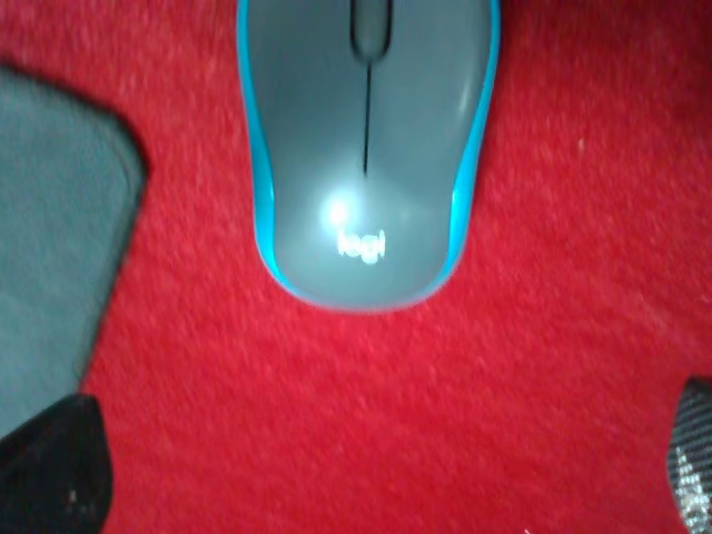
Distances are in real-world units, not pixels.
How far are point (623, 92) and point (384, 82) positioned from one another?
0.071m

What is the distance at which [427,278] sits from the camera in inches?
6.29

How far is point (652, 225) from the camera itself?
0.190m

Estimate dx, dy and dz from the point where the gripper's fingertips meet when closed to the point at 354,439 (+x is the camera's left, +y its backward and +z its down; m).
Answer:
(0.007, -0.107, 0.028)

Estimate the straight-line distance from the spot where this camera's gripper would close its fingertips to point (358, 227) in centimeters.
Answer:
4.6

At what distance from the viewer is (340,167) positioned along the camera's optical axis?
142mm

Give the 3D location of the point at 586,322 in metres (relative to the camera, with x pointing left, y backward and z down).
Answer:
(-0.068, -0.207, 0.016)

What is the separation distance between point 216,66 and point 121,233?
5.4 cm

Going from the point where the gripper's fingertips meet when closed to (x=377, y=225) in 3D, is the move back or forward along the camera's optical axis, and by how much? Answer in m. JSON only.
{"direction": "forward", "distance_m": 0.024}

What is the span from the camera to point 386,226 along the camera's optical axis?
148 mm

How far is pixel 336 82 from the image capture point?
0.136m

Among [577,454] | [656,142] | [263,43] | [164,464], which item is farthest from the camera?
[577,454]

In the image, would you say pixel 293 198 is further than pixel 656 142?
No

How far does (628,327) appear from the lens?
0.208 m

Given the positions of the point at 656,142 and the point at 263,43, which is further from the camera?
the point at 656,142

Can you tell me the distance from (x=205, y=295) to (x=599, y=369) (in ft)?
0.412

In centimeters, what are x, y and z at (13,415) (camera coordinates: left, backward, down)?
(11.3, -21.9, 4.7)

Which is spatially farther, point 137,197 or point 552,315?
point 552,315

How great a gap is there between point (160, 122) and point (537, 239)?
0.351ft

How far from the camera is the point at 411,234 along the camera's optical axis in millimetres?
150

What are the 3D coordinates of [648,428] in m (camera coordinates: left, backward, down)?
(-0.046, -0.111, 0.026)

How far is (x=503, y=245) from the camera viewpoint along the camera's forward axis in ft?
0.633

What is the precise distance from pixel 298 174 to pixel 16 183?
0.084m

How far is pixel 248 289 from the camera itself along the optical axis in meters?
0.199

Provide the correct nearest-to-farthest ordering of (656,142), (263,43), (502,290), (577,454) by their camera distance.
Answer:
(263,43)
(656,142)
(502,290)
(577,454)

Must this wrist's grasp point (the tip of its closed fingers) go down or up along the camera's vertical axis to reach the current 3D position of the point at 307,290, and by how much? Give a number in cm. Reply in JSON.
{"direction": "up", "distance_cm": 2.5}

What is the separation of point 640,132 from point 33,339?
182 millimetres
